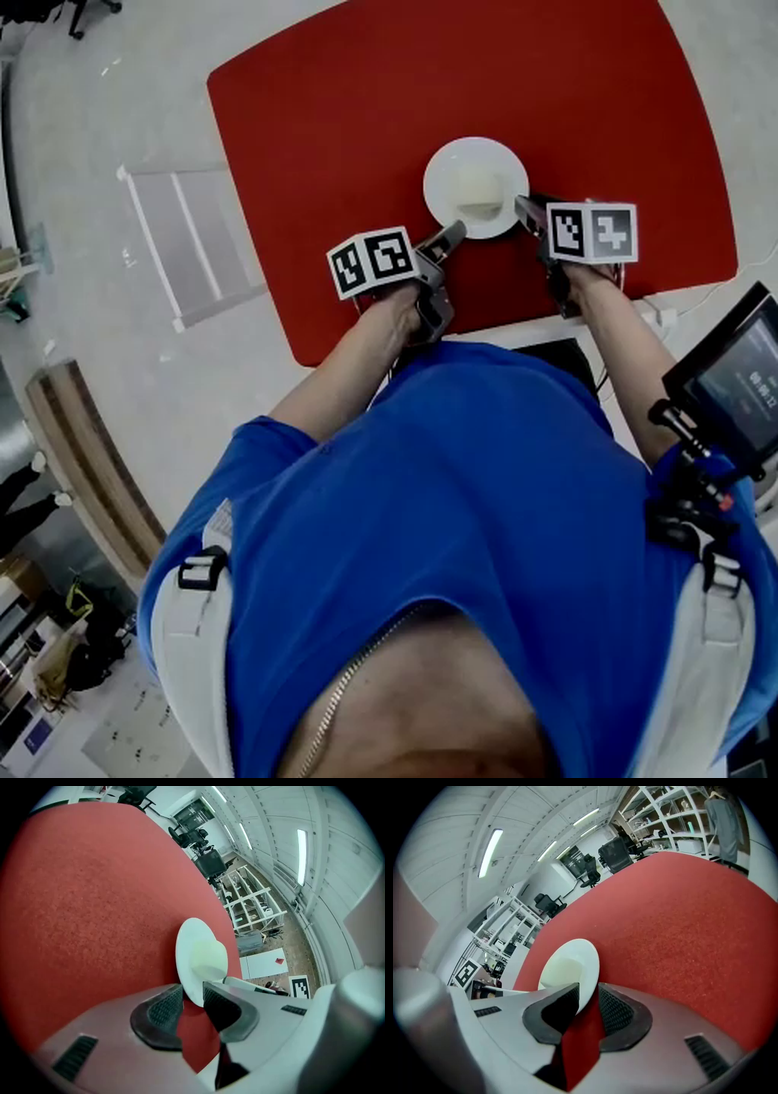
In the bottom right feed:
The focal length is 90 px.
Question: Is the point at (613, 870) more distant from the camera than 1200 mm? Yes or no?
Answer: Yes

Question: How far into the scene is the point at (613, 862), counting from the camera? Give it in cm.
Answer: 132.1 cm

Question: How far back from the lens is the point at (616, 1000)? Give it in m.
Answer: 0.069 m

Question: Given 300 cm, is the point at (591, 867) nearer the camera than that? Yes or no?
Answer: Yes

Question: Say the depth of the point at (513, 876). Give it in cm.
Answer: 245.2 cm

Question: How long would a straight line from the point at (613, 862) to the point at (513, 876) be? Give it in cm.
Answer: 358.3 cm

